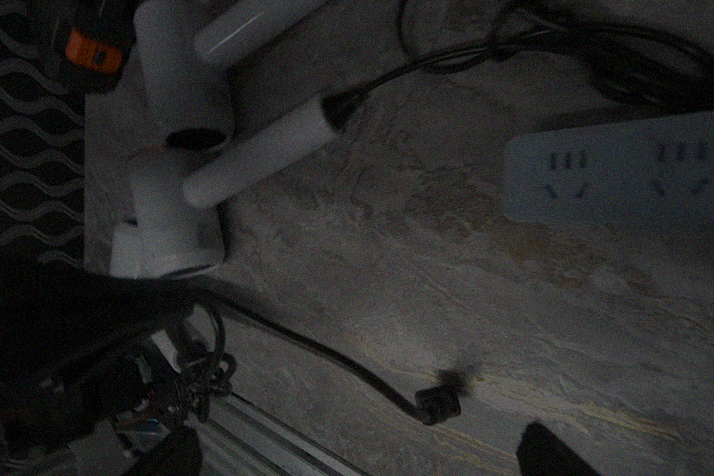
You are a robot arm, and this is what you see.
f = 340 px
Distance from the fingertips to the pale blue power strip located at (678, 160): 17.2 centimeters.
